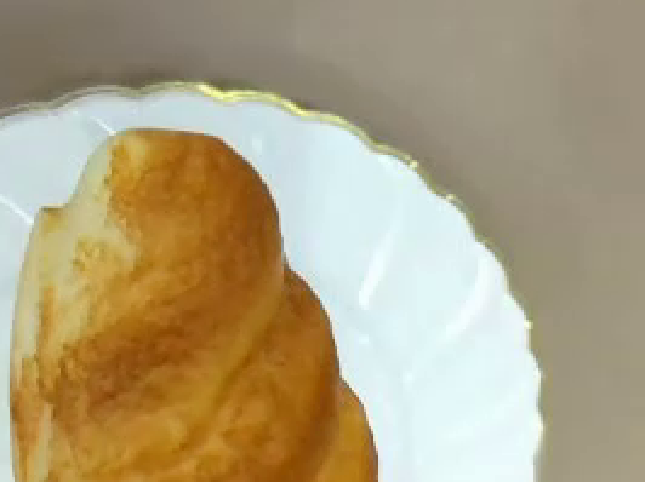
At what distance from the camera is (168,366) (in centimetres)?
9.7

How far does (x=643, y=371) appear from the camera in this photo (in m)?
0.289

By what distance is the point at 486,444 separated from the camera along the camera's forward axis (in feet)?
0.856

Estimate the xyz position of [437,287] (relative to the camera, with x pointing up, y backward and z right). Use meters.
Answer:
(-0.012, -0.238, 0.032)

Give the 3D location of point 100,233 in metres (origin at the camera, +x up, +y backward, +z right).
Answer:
(0.001, -0.101, -0.026)

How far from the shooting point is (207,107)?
0.204 meters

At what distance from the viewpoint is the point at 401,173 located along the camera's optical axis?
223 mm

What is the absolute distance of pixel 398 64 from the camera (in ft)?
0.752

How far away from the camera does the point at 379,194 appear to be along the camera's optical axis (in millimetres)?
224

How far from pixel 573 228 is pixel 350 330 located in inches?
3.07

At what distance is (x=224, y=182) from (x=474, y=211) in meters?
0.155

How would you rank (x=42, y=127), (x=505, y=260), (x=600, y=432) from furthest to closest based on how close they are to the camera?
(x=600, y=432)
(x=505, y=260)
(x=42, y=127)

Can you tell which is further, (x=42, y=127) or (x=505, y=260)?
(x=505, y=260)

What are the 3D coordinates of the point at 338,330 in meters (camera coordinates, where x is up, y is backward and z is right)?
(-0.024, -0.238, 0.004)

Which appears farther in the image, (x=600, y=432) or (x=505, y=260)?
(x=600, y=432)

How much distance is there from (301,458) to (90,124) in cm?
12.2

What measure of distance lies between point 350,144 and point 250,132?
25mm

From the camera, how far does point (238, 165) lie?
0.107 meters

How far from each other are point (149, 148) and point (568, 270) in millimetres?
189

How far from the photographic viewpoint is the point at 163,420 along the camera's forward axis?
9.6cm

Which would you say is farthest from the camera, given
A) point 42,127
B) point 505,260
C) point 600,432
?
point 600,432
